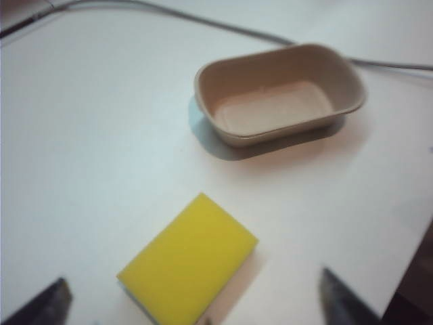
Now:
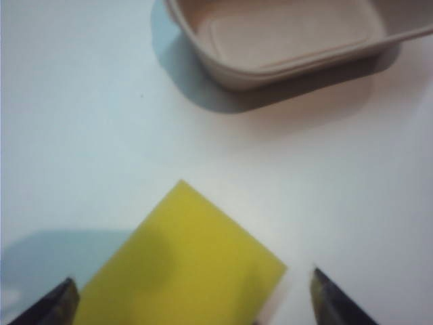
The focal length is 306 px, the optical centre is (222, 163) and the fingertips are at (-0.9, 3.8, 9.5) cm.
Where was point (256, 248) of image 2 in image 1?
[240, 228]
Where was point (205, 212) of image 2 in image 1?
[212, 209]
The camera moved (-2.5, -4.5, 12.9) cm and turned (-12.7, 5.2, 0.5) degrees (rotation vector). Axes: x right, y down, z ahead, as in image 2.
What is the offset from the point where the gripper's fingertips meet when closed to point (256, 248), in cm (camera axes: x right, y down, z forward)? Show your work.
Same point in image 1: (240, 228)
Lens distortion: small
Without the rotation = (240, 228) rotated by (12.7, -5.2, -0.5) degrees = (212, 159)
Disparity in y = 159 - 248 = -89 px
Pixels from centre = 159 - 163 = -4 px
Depth = (focal length * move down - pixels from centre * move ahead) / disparity = (306 * (-4.5) - (-4) * 12.9) / (-89) = (-1377 - (-51.6)) / (-89) = -1325.4 / (-89) = 14.9 cm
Right of the camera = (x - centre x) * depth / focal length = (256 - 222) * 14.9 / 306 = 1.7 cm
Down from the camera = (y - centre y) * depth / focal length = (248 - 163) * 14.9 / 306 = 4.1 cm
From the fingertips = (right, down, depth) - fingertips = (1.7, 4.1, 14.9) - (-0.9, 3.8, 9.5) = (2.6, 0.3, 5.4) cm
Would closing now pinch that exact spot? no
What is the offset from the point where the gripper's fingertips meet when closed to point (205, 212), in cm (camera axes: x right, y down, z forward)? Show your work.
Same point in image 1: (212, 209)
Lens distortion: small
Without the rotation = (212, 209) rotated by (12.7, -5.2, -0.5) degrees = (184, 141)
Disparity in y = 141 - 212 = -71 px
Pixels from centre = 141 - 163 = -22 px
Depth = (focal length * move down - pixels from centre * move ahead) / disparity = (306 * (-4.5) - (-22) * 12.9) / (-71) = (-1377 - (-283.8)) / (-71) = -1093.2 / (-71) = 15.4 cm
Right of the camera = (x - centre x) * depth / focal length = (205 - 222) * 15.4 / 306 = -0.9 cm
Down from the camera = (y - centre y) * depth / focal length = (212 - 163) * 15.4 / 306 = 2.5 cm
From the fingertips = (right, down, depth) - fingertips = (-0.9, 2.5, 15.4) - (-0.9, 3.8, 9.5) = (0.0, -1.3, 5.9) cm
Would closing now pinch that exact spot? no
